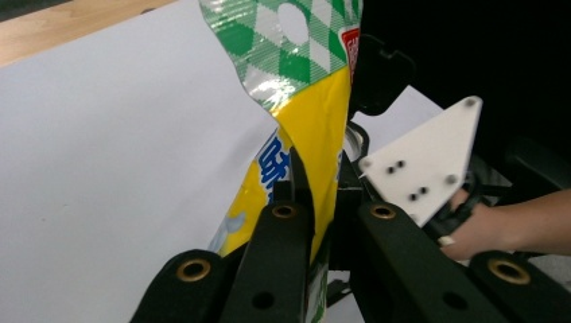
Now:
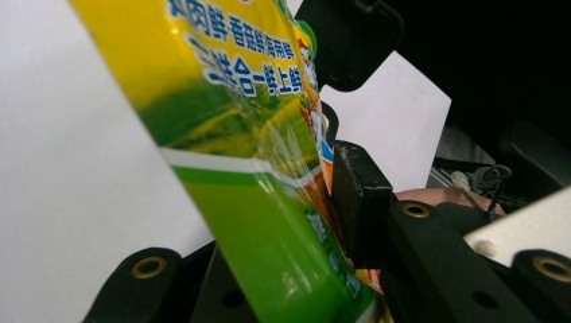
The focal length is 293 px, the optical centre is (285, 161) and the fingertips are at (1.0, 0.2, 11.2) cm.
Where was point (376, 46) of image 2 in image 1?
[395, 82]
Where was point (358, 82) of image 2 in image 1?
[382, 109]
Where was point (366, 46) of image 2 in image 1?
[388, 82]
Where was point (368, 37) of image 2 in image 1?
[389, 75]
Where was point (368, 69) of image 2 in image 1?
[389, 99]
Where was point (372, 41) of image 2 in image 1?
[392, 78]
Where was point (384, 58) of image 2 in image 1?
[401, 91]
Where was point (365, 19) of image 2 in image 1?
[387, 62]
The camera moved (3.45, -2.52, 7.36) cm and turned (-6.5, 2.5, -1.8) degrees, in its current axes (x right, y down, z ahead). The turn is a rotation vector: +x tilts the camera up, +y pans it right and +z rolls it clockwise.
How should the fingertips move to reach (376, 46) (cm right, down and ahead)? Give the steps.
Match in image 1: (395, 82)
Lens distortion: small, but the point shifts too little to triangulate reliably
Estimated depth ≈ 21.2 cm
Right of the camera = (x - centre x) * depth / focal length = (376 - 285) * 21.2 / 293 = 6.6 cm
Down from the camera = (y - centre y) * depth / focal length = (46 - 161) * 21.2 / 293 = -8.3 cm
Offset = (right, down, depth) - fingertips = (6.6, -8.3, 21.2) - (1.0, 0.2, 11.2) = (5.6, -8.5, 10.0) cm
Between the fingers? no
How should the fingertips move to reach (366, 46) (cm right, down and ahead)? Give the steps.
Match in image 1: (388, 82)
Lens distortion: small
With the camera's turn undone = (388, 82) rotated by (6.5, -2.5, 1.8) degrees = (380, 50)
Disparity in x = 380 - 366 = 14 px
Pixels from centre = 380 - 285 = 95 px
Depth = (focal length * move right - pixels from centre * move ahead) / disparity = (293 * 3.45 - 95 * 7.36) / 14 = (1010.85 - 699.2) / 14 = 311.65 / 14 = 22.3 cm
Right of the camera = (x - centre x) * depth / focal length = (366 - 285) * 22.3 / 293 = 6.2 cm
Down from the camera = (y - centre y) * depth / focal length = (46 - 161) * 22.3 / 293 = -8.8 cm
Offset = (right, down, depth) - fingertips = (6.2, -8.8, 22.3) - (1.0, 0.2, 11.2) = (5.2, -9.0, 11.1) cm
Between the fingers? no
